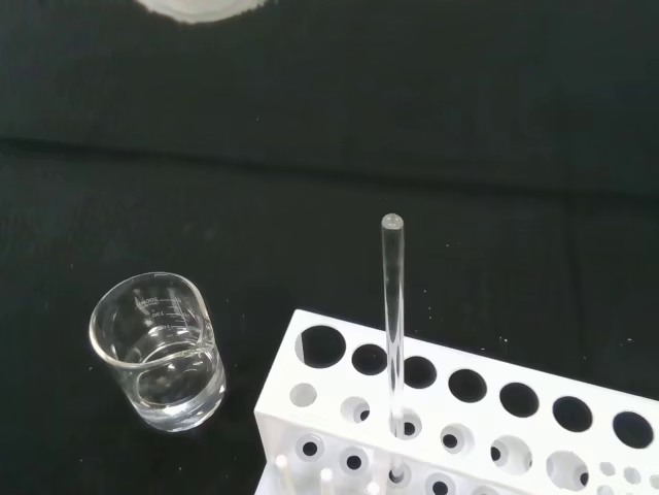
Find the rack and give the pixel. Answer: (463, 411)
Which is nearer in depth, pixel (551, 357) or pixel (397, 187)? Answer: pixel (551, 357)
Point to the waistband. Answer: I can't see the waistband here.
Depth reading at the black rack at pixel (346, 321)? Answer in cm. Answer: The camera can't see the black rack from here.
